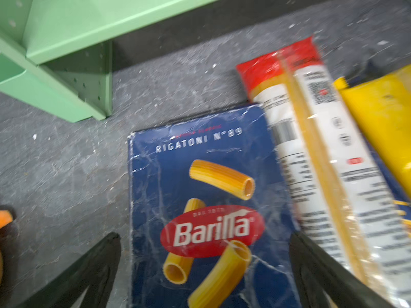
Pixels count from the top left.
Q: Checking: how far is the tabletop @ <65, 173> from my camera right now in centimetres? Format: JSON
A: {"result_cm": 26.6}
Q: Need depth of the red spaghetti pack @ <305, 149> from the camera. In centimetres, please. Format: JSON
A: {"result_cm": 15.3}
Q: From the camera, how far is the rigatoni box @ <206, 213> in centimetres? Format: JSON
A: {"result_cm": 15.3}
Q: For this image, is the spot at <358, 173> less than 9 centimeters away from the camera? Format: JSON
A: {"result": false}
Q: which is nearer, the spot at <132, 211> or the spot at <46, 86>
Format: JSON
A: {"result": "spot at <132, 211>"}
Q: The spot at <278, 64> and the spot at <246, 211>: which is further from the camera? Format: JSON
A: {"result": "spot at <278, 64>"}
Q: Tell me the depth offset from the spot at <395, 229> to the spot at <80, 231>. In centimetres, please. Format: JSON
A: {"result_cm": 10.4}
